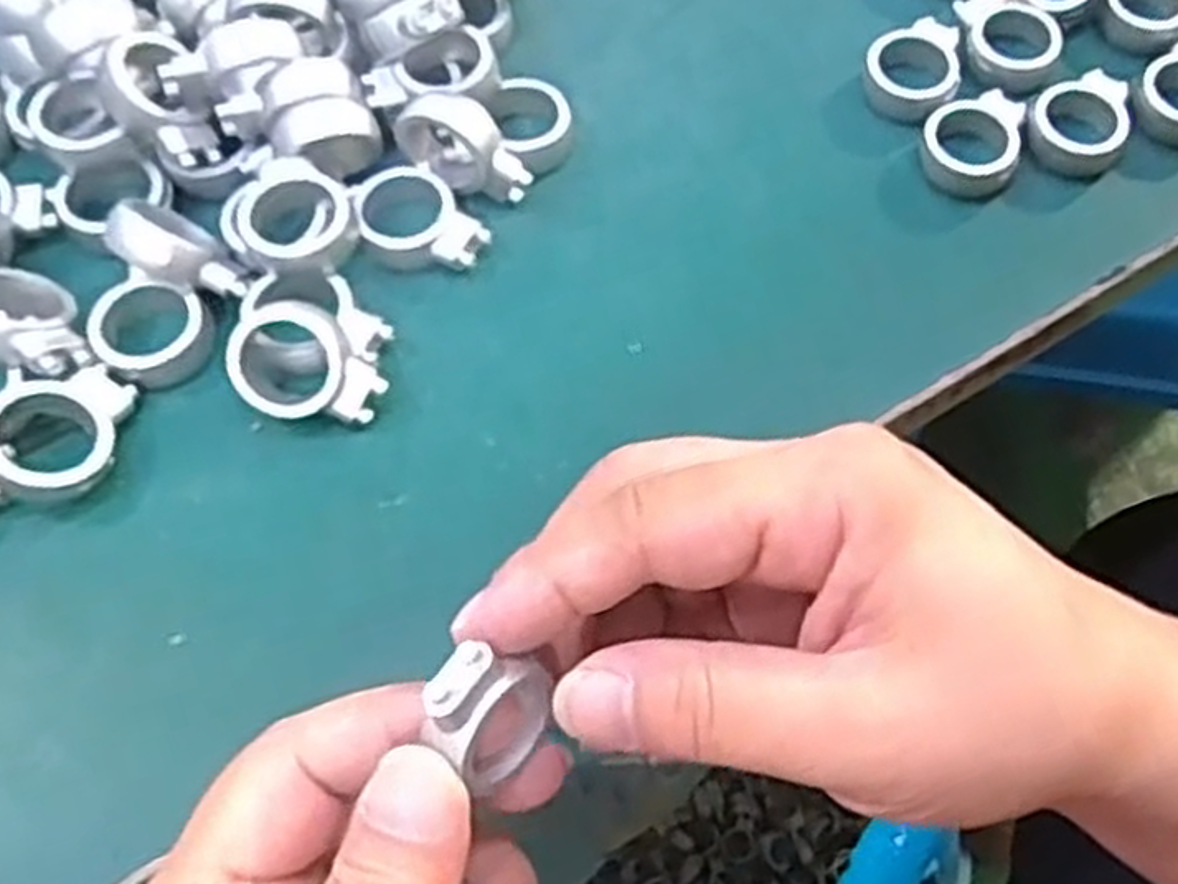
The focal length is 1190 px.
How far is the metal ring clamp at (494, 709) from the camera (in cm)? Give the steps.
Endpoints: (534, 656), (446, 760)
Physical size ≈ 2.4 cm
Apparent size = √((534 − 446)² + (760 − 656)²) = 136 px
Distance from the camera = focal length × physical size / apparent size = 1190 × 2.4 / 136 = 21.0 cm
